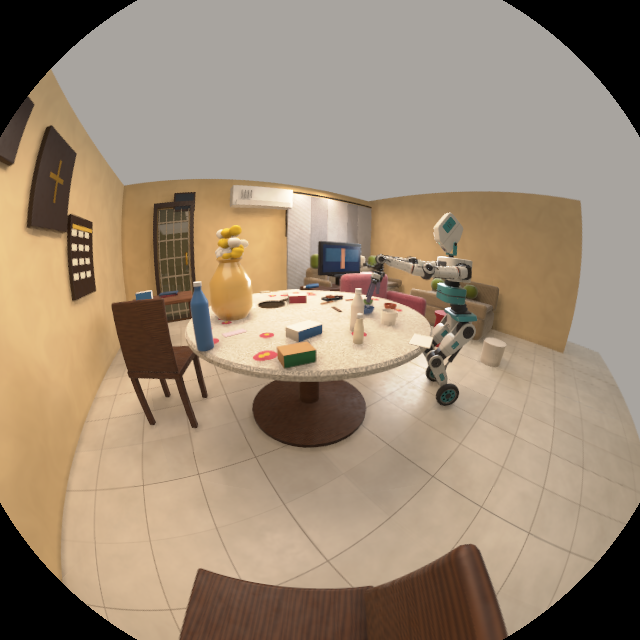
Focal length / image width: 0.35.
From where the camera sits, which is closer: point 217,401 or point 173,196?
point 217,401

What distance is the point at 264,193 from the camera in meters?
3.671

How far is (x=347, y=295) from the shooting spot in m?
1.969

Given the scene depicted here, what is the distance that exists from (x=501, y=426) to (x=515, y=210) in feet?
12.417

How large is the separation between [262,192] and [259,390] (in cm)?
358.0

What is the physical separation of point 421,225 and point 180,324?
5.409 metres

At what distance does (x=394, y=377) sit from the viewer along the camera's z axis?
2068 mm

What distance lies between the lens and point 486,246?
326.7 centimetres

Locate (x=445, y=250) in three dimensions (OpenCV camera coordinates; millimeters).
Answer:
(938, -520, 1423)

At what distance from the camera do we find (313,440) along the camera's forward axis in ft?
4.185

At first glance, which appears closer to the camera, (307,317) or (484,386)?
(307,317)

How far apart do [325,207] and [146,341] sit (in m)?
4.564

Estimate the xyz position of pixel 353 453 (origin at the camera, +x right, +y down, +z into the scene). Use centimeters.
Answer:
(20.9, 83.2, 120.2)

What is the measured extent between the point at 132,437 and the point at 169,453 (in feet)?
1.273

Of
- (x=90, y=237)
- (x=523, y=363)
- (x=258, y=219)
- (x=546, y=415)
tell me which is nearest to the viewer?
(x=546, y=415)

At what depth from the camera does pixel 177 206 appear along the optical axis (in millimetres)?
3009

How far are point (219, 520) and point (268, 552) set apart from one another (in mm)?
294

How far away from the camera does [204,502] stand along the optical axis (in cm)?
77.0

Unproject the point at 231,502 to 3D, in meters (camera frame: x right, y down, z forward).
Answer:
(-0.458, 0.944, 0.810)

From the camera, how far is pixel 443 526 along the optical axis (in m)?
0.629

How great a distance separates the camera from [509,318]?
3110mm

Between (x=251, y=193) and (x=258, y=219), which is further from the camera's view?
(x=258, y=219)

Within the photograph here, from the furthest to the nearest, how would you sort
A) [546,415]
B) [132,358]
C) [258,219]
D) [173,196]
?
[258,219]
[173,196]
[546,415]
[132,358]
